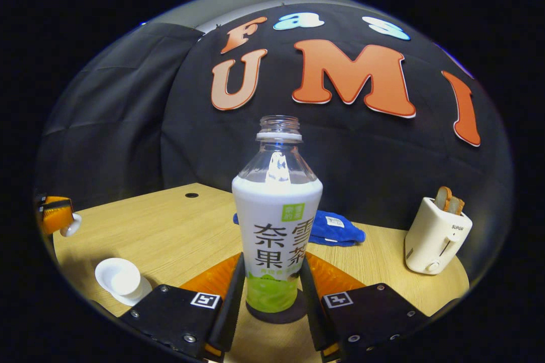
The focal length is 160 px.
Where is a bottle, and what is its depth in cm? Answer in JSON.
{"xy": [277, 187], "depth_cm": 8.5}
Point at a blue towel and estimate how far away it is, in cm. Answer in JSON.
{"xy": [335, 232], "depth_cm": 35.5}
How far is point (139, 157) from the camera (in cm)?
66.3
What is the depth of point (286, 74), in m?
0.391
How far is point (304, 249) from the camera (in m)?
0.110
